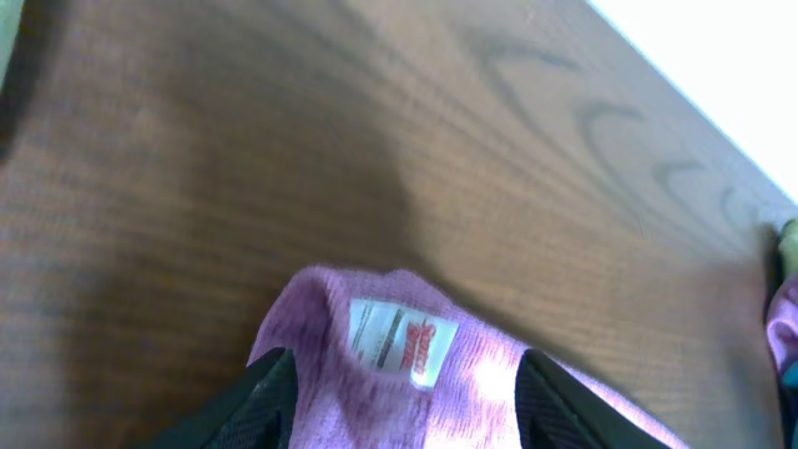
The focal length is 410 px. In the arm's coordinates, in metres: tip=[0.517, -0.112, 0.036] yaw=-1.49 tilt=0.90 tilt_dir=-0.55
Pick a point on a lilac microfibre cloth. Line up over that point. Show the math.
Lilac microfibre cloth: at (364, 409)
Where the gripper would land: (361, 362)
Gap right in the image ≈ 0.002 m
Gap up in the image ≈ -0.013 m
Image right, in the arm's axes = (cos(yaw), sin(yaw)) = (cos(-1.49), sin(-1.49)) = (0.081, -0.997)
Image up, in the arm's axes = (-sin(yaw), cos(yaw)) = (0.997, 0.081)
Move = gap right × image right + gap up × image up = 0.002 × (0.081, -0.997) + (-0.013) × (0.997, 0.081) = (-0.013, -0.003) m
Target = tip + move = (0.517, -0.112) + (-0.013, -0.003) = (0.504, -0.115) m
Distance to move = √((-0.013)² + (-0.003)²) = 0.013 m
Lined up before the move (within 0.02 m)? 0.013 < 0.02, so yes
